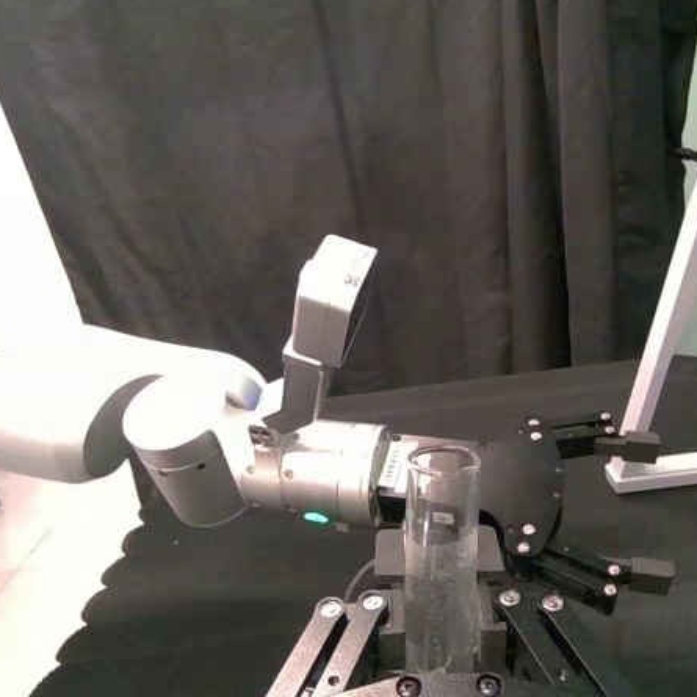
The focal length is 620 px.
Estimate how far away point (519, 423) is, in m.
0.61
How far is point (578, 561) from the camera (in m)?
0.29
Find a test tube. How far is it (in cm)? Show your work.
Position in the image: (444, 473)
Endpoints: (406, 558), (475, 559)
Apparent size = sqrt((475 - 406)^2 + (559 - 558)^2) = 69 px
Actual size ≈ 1.6 cm
Depth = focal length * actual size / apparent size = 620 * 1.6 / 69 = 14.4 cm
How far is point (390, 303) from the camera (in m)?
1.21
